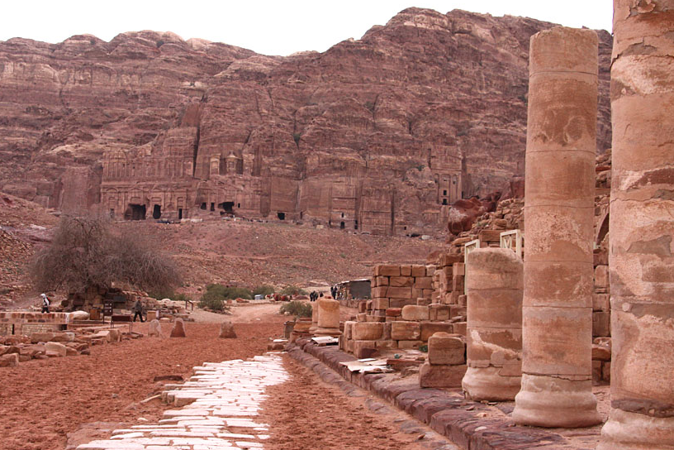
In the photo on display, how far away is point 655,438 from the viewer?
19.1 feet

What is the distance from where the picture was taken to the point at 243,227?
7983 cm

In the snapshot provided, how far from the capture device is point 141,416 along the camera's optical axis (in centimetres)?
973

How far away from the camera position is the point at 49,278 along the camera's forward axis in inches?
1386

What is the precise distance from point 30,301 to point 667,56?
33.2 m

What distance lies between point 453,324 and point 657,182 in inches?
372

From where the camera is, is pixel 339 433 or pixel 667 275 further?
pixel 339 433

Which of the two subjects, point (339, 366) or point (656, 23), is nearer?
point (656, 23)

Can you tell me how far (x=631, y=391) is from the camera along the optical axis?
6.02 m

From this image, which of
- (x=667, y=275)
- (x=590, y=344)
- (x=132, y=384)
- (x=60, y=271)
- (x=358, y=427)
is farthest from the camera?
(x=60, y=271)

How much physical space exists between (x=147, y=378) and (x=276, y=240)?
63.9 meters

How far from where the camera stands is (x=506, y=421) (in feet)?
25.8

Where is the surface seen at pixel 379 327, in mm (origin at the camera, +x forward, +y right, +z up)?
(15993, 821, -1988)

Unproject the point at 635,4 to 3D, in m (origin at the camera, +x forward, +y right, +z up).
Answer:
(6.35, 2.28, 1.68)

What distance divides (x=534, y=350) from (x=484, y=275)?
1852mm

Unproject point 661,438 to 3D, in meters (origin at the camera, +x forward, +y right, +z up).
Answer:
(5.82, 2.27, -1.50)

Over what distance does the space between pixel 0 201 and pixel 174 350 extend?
53160 mm

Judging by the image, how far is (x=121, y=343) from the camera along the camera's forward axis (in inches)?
860

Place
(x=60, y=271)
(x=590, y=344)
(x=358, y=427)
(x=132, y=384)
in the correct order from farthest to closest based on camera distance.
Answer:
(x=60, y=271) > (x=132, y=384) > (x=358, y=427) > (x=590, y=344)

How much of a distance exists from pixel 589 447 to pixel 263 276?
57931mm

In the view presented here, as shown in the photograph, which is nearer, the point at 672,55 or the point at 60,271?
the point at 672,55

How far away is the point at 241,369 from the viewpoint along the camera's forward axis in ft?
50.7

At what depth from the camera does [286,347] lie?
72.2 ft
